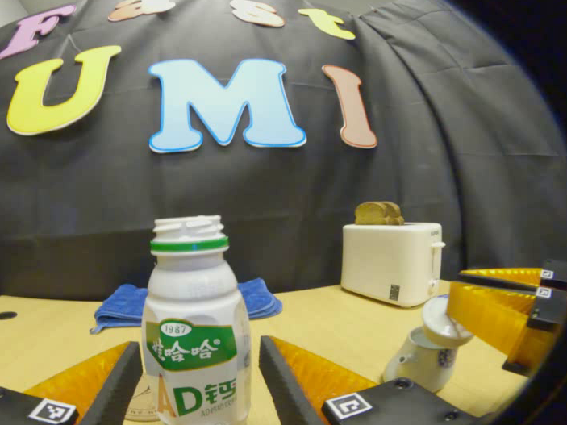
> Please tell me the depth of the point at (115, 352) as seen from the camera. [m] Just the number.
0.099
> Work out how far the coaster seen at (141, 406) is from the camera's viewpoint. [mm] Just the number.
167
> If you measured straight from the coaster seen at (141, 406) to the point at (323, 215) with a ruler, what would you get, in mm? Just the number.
595
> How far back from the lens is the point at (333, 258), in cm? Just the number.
67.6
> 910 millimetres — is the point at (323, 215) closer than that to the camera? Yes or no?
Yes
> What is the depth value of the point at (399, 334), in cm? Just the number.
35.3
